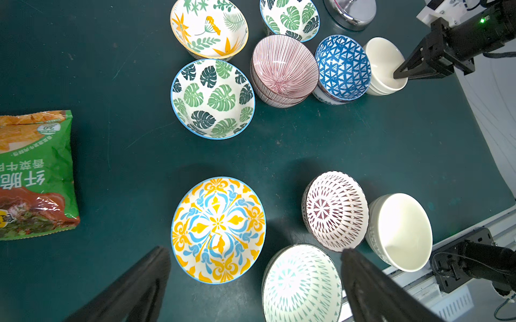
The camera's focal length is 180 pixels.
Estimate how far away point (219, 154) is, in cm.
30.3
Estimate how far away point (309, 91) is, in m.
0.291
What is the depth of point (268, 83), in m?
0.320
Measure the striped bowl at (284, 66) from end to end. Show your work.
Physical size ≈ 11.8 cm
Endpoints: (284, 35), (284, 107)
Apparent size = 107 - 35 = 72 px
